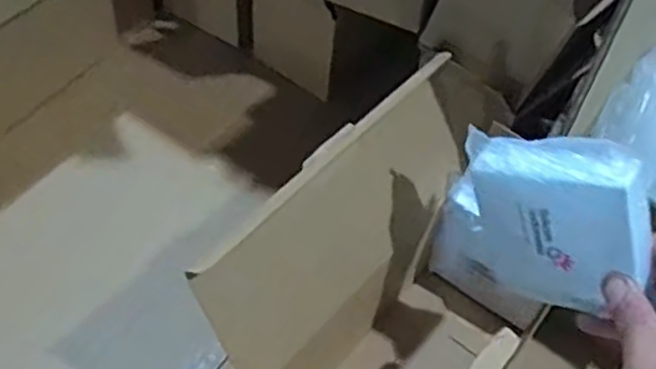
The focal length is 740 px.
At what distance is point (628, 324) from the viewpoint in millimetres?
366

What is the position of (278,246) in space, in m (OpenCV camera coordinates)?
(-0.025, 0.032, 0.376)

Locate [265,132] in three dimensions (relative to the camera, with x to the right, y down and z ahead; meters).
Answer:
(-0.053, -0.044, 0.629)

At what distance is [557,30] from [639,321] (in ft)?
0.66

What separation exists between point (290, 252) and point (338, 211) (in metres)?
0.04

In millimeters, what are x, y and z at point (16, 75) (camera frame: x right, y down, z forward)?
(-249, -87, 595)

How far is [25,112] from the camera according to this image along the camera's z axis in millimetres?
624

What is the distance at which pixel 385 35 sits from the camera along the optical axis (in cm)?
60.4

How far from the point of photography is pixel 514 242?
16.27 inches

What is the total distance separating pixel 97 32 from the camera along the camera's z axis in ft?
2.13

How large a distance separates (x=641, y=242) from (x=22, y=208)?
0.43m

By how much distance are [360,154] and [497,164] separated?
0.07 metres

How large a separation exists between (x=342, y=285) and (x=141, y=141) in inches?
10.19

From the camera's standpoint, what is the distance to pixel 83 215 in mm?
555

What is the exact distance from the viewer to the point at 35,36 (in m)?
0.59

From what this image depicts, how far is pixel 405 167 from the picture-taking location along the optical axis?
44.9 centimetres

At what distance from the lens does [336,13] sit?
0.59 meters
